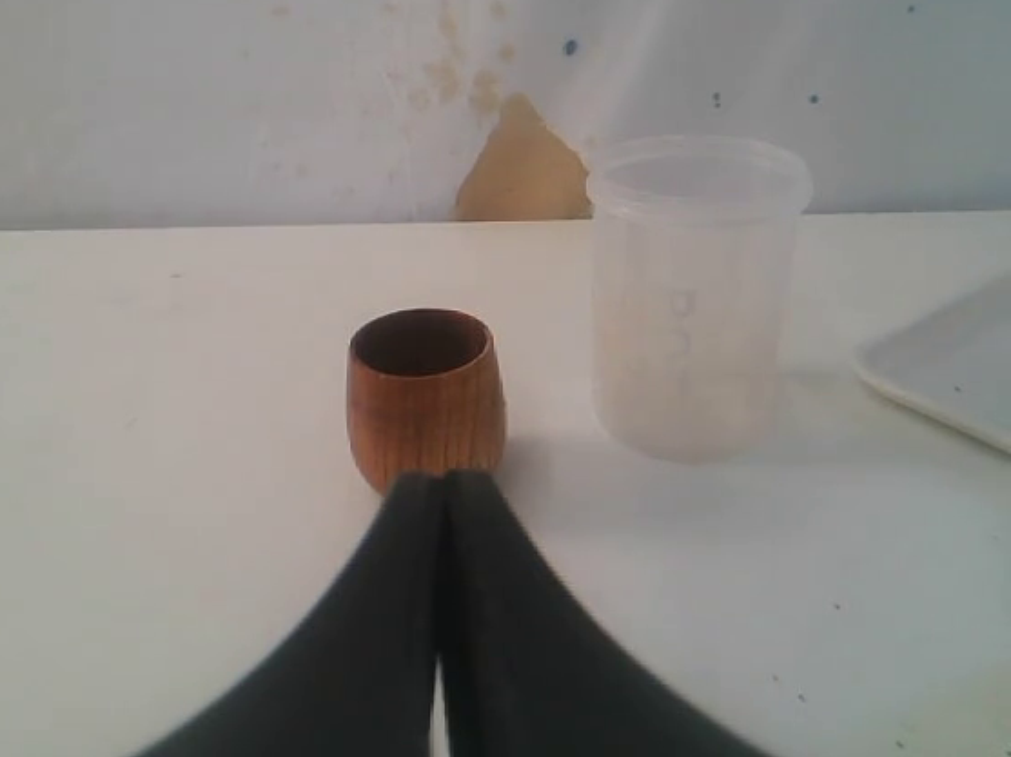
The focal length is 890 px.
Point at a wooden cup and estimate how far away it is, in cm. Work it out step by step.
Pixel: (425, 398)
Opposite edges: (347, 411), (500, 382)
Size in the image = sqrt((500 - 347)**2 + (411 - 382)**2) = 156 px
True size ~ 6.9 cm
Depth = focal length * true size / size in the image = 890 * 6.9 / 156 = 39.4 cm
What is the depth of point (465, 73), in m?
0.726
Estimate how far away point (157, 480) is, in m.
0.450
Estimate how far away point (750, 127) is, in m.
0.727
